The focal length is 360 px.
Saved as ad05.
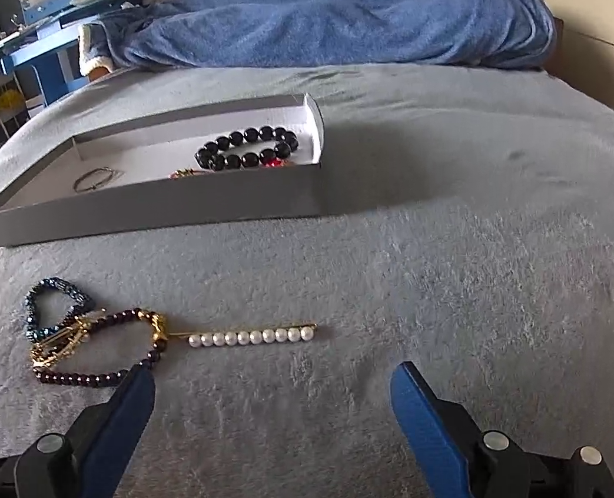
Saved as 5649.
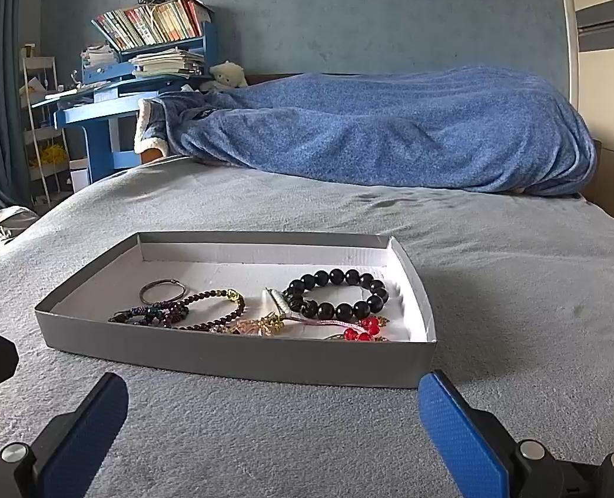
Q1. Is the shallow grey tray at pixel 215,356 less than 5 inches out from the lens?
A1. no

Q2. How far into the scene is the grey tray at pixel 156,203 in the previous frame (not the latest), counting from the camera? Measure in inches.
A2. 8.5 inches

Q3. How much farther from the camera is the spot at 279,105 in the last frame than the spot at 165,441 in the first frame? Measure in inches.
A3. 42.4 inches

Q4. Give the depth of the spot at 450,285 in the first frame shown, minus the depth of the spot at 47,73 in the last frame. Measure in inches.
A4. -56.3 inches

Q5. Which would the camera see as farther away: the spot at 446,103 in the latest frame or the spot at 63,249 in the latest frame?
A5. the spot at 446,103 in the latest frame

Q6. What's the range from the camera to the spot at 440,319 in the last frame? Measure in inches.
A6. 11.5 inches

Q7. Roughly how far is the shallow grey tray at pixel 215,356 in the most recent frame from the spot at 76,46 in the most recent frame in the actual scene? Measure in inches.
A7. 92.1 inches

